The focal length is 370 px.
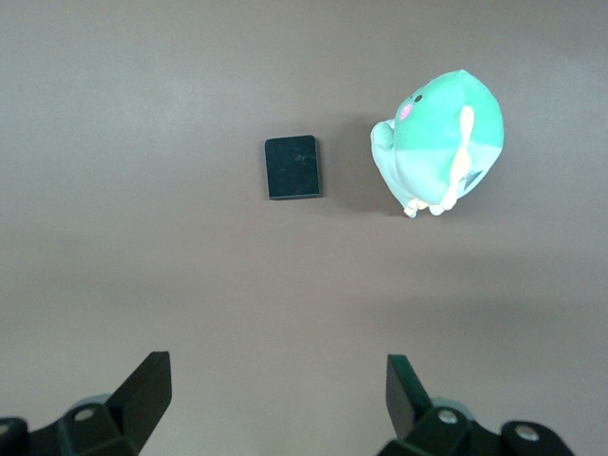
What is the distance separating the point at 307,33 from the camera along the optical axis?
489mm

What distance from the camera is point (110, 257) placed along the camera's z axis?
1.836 ft

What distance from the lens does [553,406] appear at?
1.821 feet

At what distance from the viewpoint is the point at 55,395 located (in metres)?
0.609

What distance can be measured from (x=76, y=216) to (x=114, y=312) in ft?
0.521

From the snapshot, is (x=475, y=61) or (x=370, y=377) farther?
(x=370, y=377)

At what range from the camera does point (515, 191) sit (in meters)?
0.507

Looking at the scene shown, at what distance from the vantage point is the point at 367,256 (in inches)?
21.10

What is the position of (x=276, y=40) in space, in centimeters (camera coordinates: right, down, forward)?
(-4.0, -25.5, 49.3)

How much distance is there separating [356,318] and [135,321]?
1.135ft

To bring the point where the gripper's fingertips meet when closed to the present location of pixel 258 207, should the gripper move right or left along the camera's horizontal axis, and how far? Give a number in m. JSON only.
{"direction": "left", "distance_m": 0.058}

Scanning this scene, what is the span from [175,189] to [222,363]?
28.0 cm

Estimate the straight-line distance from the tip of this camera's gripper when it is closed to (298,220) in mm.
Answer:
377

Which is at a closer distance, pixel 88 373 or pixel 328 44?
pixel 328 44

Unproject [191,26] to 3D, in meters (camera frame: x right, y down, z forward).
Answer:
(-0.156, -0.277, 0.496)

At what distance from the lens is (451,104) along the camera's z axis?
33.0cm

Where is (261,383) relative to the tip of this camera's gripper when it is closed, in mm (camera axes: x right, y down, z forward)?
(-60, 184, 417)

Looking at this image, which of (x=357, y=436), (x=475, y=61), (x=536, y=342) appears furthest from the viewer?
(x=357, y=436)

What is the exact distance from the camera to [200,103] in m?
0.513

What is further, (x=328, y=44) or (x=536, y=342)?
(x=536, y=342)

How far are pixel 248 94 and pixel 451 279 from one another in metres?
0.391

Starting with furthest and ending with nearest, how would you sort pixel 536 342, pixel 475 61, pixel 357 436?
pixel 357 436, pixel 536 342, pixel 475 61

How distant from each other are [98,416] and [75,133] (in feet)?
1.778

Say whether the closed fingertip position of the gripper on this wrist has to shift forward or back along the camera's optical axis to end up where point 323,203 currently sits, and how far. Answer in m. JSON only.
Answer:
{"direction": "forward", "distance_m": 0.364}

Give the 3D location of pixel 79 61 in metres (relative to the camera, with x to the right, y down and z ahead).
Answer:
(-0.320, -0.237, 0.512)

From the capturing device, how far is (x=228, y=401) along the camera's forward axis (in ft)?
1.937

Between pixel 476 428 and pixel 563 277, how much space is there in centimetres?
52.7
